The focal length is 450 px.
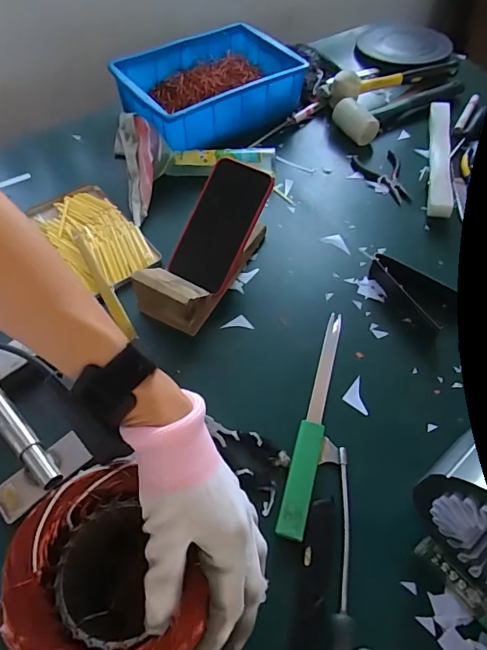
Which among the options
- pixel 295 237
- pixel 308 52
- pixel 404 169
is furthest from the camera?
pixel 308 52

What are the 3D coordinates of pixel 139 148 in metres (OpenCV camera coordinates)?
(-0.158, -0.269, 0.683)

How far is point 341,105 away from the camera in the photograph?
76.2 cm

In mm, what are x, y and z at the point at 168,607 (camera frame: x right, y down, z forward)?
(-43, 164, 260)

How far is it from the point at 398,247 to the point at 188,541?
51.3cm

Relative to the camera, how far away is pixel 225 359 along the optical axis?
1.749 feet

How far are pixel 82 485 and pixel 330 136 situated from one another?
711mm

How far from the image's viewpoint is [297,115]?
2.640 feet

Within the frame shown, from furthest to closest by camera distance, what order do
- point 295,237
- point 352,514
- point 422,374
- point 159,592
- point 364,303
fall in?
point 295,237
point 364,303
point 422,374
point 352,514
point 159,592

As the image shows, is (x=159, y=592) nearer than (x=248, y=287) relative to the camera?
Yes

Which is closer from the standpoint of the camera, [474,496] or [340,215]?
[474,496]

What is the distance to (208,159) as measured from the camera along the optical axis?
69.0cm

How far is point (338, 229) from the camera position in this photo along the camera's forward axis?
0.66 m

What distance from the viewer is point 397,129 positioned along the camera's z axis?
807mm

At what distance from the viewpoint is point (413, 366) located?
0.53 m

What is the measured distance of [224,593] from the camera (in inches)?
10.39

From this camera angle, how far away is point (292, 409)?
1.607 ft

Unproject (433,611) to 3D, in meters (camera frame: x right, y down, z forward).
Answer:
(0.166, 0.250, 0.391)

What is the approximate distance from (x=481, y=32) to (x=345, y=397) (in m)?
1.50

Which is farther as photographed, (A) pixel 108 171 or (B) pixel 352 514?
(A) pixel 108 171

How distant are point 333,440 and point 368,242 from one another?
1.014 feet

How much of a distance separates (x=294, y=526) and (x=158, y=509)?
0.643 feet

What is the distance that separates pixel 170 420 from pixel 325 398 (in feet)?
0.89
